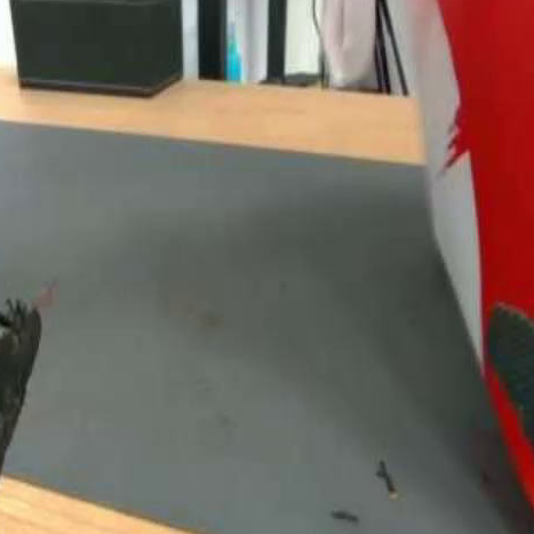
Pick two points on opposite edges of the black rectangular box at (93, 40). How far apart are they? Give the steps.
Real size ≈ 22.4 cm
Edges: (15, 40), (181, 40)
Size in pixels = 181 - 15 = 166 px
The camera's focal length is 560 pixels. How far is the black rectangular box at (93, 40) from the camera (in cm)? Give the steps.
Distance from the camera = focal length · real size / size in pixels = 560 · 22.4 / 166 = 75.6 cm
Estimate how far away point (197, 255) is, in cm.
39.0
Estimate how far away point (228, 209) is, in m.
0.450
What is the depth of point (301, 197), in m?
0.464
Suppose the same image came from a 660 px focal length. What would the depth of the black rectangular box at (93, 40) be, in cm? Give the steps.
Distance from the camera = focal length · real size / size in pixels = 660 · 22.4 / 166 = 89.1 cm
